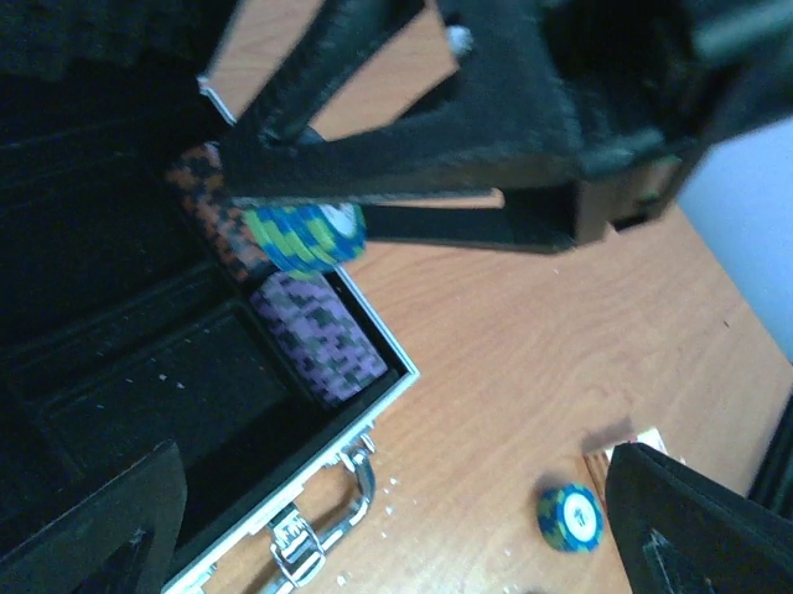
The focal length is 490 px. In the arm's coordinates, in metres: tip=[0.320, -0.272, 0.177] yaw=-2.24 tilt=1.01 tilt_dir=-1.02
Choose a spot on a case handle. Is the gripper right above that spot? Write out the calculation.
Case handle: at (299, 550)
Where the gripper would land: (245, 514)
Gap right in the picture ≈ 0.030 m
Gap up in the picture ≈ -0.012 m
Picture right, in the arm's axes = (cos(yaw), sin(yaw)) = (cos(-2.24), sin(-2.24)) = (-0.620, -0.784)
Picture up, in the arm's axes = (-sin(yaw), cos(yaw)) = (0.784, -0.620)
Move = gap right × picture right + gap up × picture up = 0.030 × (-0.620, -0.784) + (-0.012) × (0.784, -0.620) = (-0.028, -0.016) m
Target = tip + move = (0.320, -0.272) + (-0.028, -0.016) = (0.292, -0.288) m
Distance to move = √((-0.028)² + (-0.016)²) = 0.032 m
Lined up (within 0.02 m)? 0.032 ≥ 0.02, so no
